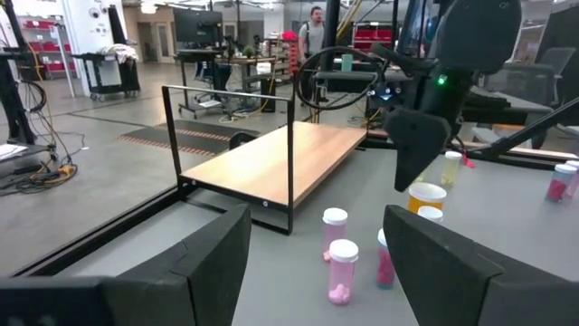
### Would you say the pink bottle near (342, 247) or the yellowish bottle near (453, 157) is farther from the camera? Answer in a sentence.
The yellowish bottle is further.

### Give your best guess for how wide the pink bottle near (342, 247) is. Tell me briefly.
Something like 2.2 cm.

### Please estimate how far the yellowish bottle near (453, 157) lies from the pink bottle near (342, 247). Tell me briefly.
Straight line: 37.0 cm.

